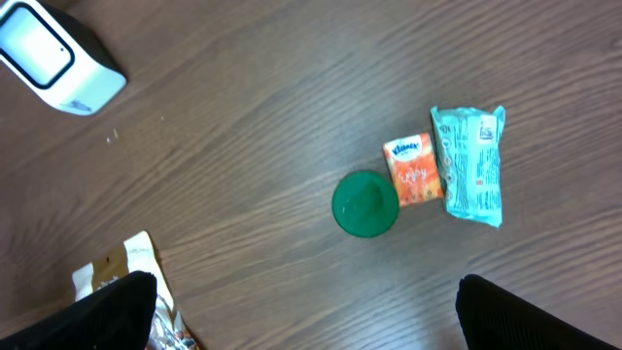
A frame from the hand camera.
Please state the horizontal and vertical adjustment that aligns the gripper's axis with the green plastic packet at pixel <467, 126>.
The alignment correction needed for the green plastic packet at pixel <467, 126> in the gripper frame is 6.8 in right and 1.0 in down.
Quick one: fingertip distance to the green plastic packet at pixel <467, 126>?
From the fingertips, the distance to the green plastic packet at pixel <467, 126> comes to 12.4 in.
